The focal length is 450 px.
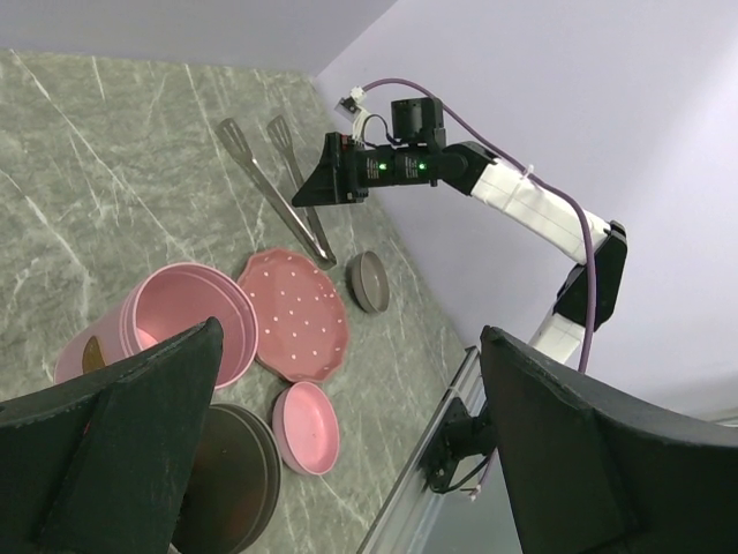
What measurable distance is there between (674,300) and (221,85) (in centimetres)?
89.3

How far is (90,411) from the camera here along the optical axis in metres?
0.081

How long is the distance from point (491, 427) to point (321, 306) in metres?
0.335

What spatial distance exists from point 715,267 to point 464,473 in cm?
57.9

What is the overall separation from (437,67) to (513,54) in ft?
0.477

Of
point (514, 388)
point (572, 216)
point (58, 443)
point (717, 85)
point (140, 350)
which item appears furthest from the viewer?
point (717, 85)

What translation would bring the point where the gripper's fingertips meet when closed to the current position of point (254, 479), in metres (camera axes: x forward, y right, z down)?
(0.198, -0.082, 0.137)

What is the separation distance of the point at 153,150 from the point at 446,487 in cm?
66.8

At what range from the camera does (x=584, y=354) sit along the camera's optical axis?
2.029 ft

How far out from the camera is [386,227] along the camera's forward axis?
0.959 meters

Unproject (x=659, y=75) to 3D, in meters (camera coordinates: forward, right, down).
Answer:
(0.742, 0.485, -0.339)

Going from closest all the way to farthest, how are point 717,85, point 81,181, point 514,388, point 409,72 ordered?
point 514,388, point 81,181, point 717,85, point 409,72

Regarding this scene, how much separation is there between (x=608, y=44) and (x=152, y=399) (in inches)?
35.60

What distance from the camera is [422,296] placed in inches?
37.91

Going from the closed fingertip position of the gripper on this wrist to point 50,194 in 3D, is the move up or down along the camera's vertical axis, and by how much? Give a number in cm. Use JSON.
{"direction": "up", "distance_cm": 10.4}

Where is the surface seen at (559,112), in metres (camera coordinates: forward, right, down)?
(0.820, 0.352, -0.306)

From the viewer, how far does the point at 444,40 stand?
2.834 ft

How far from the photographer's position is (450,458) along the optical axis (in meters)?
0.774

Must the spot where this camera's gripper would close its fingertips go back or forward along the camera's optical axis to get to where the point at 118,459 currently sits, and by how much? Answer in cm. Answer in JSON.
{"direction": "back", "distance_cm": 6.0}

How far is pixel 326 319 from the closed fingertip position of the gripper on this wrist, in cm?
53.6

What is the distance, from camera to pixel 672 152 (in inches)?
30.23

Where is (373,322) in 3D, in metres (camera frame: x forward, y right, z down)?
(0.787, 0.010, 0.074)

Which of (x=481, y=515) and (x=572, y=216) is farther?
(x=481, y=515)

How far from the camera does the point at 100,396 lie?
3.35 inches

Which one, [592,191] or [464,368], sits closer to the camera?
[592,191]

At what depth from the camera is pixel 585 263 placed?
0.574 meters

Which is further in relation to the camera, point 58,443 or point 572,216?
point 572,216
